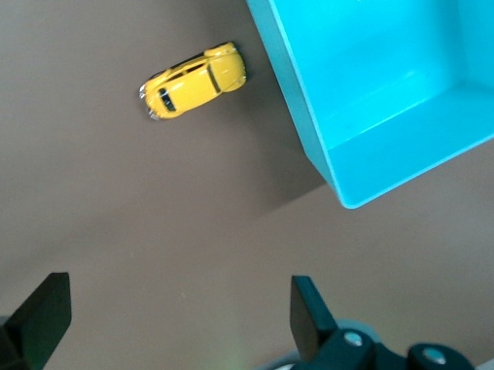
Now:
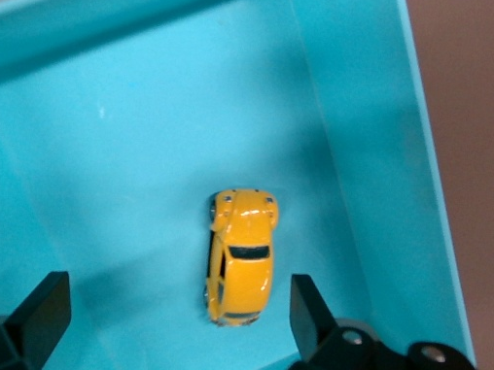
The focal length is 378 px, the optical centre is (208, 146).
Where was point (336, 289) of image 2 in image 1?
[442, 55]
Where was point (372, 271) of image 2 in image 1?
[472, 33]
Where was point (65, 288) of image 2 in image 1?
on the gripper
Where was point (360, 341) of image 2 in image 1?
on the gripper
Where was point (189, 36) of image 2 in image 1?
out of view
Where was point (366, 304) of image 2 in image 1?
[461, 66]
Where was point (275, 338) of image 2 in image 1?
[398, 94]
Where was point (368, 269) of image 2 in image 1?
[467, 34]
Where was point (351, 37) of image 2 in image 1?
out of view
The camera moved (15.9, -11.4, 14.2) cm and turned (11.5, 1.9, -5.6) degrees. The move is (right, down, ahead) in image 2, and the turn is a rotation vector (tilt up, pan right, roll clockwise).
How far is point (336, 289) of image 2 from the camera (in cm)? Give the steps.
Match in image 1: (442, 55)
Lens distortion: small
With the camera's turn undone = (442, 55) rotated by (-11.5, -1.9, 5.6) degrees = (424, 155)
Shift in y = 155 − 289 = -134 px
Pixels from centre = 155 − 146 = 9 px
Depth = (focal length × move down − pixels from centre × move ahead) / shift = (378 × (-11.4) − 9 × 14.2) / (-134) = (-4309.2 − 127.8) / (-134) = -4437 / (-134) = 33.1 cm
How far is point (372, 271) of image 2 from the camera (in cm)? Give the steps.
Match in image 1: (472, 33)
Lens distortion: small
With the camera's turn undone = (472, 33) rotated by (-11.5, -1.9, 5.6) degrees = (452, 137)
Shift in y = 137 − 271 = -134 px
Pixels from centre = 137 − 146 = -9 px
Depth = (focal length × move down − pixels from centre × move ahead) / shift = (378 × (-11.4) − (-9) × 14.2) / (-134) = (-4309.2 − (-127.8)) / (-134) = -4181.4 / (-134) = 31.2 cm
